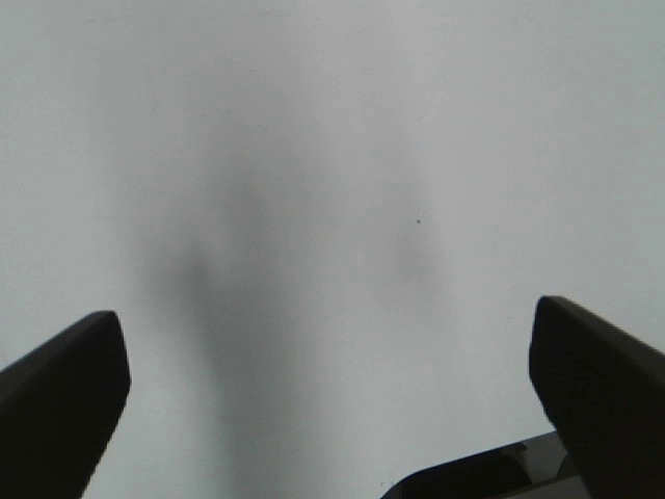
Input: How far off is the spot at column 561, row 90 from the spot at column 420, row 464? [cm] Format: JSON
Output: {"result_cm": 24.3}
Input: Distance of the spot at column 101, row 67 from the lens? [cm] Format: JSON
Output: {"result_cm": 26.6}
Input: What distance separates the spot at column 101, row 375 from the camera? [cm] Format: JSON
Output: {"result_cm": 10.9}
